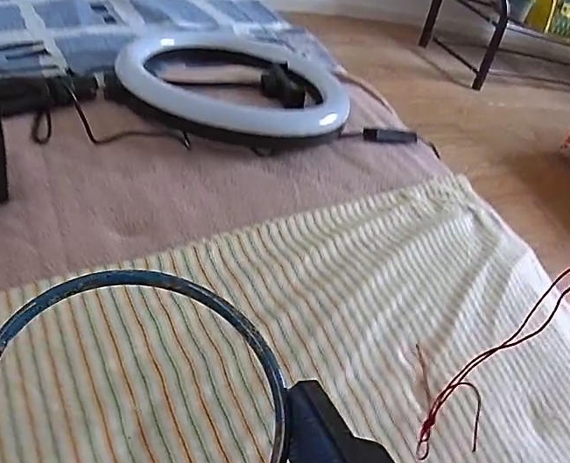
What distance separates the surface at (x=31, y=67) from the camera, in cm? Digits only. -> 54.0
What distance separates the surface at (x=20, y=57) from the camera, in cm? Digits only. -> 55.9
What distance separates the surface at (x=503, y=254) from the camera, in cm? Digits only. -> 48.7
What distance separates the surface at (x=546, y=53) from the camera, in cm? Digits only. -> 249.9
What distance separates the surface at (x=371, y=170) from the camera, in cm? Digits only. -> 53.3
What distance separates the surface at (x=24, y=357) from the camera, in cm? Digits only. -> 27.5
